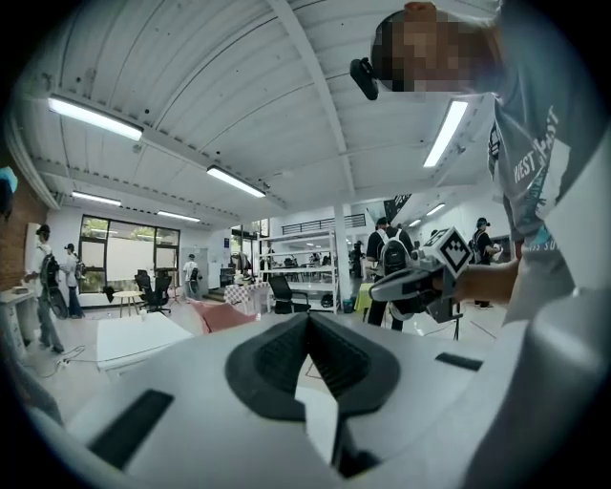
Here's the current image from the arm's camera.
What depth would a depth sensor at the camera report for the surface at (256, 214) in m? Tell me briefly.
Roughly 4.3 m.
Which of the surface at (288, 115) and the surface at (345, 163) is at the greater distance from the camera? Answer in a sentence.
I'd go with the surface at (345, 163).
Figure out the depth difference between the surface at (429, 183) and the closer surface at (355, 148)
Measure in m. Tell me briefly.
By about 0.6 m.
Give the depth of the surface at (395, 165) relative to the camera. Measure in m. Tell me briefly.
2.2 m or so.
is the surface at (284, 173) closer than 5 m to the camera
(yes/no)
Yes.
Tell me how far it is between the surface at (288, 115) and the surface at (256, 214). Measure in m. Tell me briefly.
Straight line: 3.3 m.
